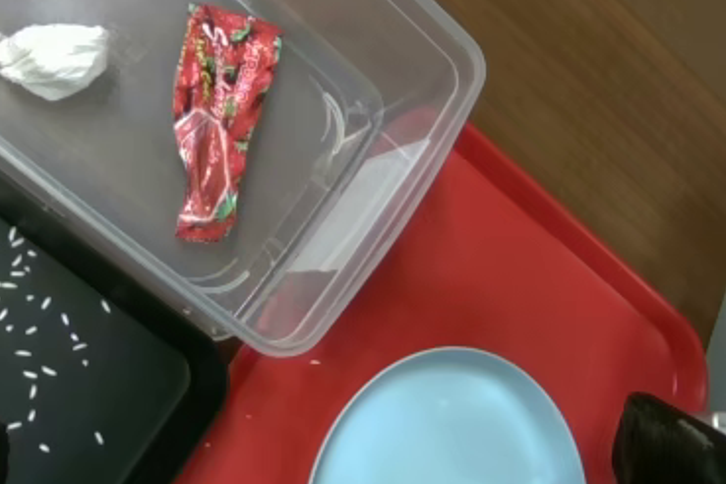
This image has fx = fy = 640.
Lining my fingers up with the black tray near [144, 396] takes a sideways move of 3.2 inches left.
Relative to the end effector, the red wrapper near [233, 44] falls on the left.
Along the tool axis, the black tray near [144, 396] sits beyond the tool tip by 6.8 inches.
